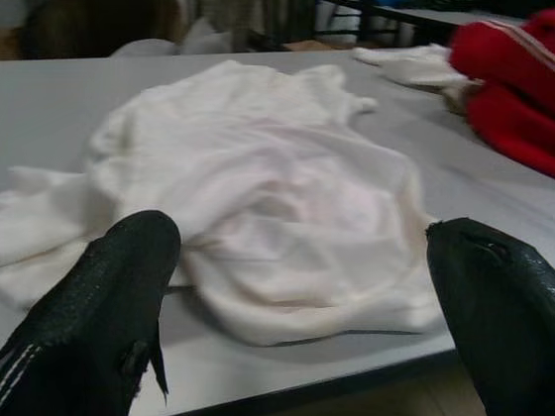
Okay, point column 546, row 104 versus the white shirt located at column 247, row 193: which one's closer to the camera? The white shirt located at column 247, row 193
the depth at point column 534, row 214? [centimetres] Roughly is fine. 31 cm
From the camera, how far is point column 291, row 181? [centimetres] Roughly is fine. 27 cm
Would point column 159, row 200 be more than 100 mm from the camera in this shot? Yes
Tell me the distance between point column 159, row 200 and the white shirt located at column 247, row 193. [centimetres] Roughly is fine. 5 cm
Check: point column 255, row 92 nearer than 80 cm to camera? Yes
